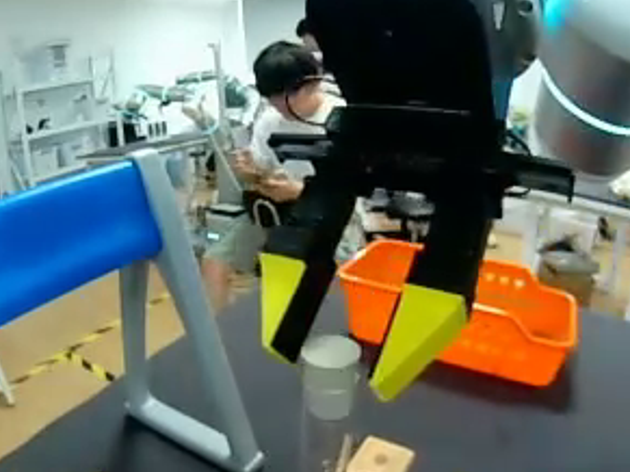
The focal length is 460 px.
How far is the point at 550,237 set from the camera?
8.882 feet

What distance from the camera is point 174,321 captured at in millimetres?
2208

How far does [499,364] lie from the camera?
48.5 cm

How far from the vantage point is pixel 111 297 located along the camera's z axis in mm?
2509

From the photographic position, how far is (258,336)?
23.06 inches

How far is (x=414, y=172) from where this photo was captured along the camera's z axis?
189 millimetres

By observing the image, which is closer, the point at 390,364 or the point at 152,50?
the point at 390,364

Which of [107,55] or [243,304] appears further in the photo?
[107,55]

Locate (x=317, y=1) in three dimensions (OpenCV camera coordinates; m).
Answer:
(0.002, -0.089, 0.157)

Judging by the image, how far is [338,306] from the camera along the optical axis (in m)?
0.662

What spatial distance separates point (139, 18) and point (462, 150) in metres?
5.913

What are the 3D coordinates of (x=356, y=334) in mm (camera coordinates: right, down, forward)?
(54, 125, 579)

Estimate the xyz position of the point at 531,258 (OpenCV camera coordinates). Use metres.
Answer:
(0.920, 0.066, 1.804)

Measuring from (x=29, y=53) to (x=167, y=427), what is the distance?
4.946 meters

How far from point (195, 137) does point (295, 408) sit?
315.3cm

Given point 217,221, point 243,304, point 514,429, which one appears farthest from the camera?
point 217,221

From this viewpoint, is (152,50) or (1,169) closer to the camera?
(1,169)

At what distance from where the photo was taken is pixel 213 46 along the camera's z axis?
297.3 centimetres

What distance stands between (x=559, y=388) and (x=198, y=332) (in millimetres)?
414

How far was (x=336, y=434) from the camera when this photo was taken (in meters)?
0.161

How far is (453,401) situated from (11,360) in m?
2.169

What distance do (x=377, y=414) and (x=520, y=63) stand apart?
1.154 feet

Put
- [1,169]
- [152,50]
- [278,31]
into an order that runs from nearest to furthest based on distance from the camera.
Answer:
1. [1,169]
2. [152,50]
3. [278,31]
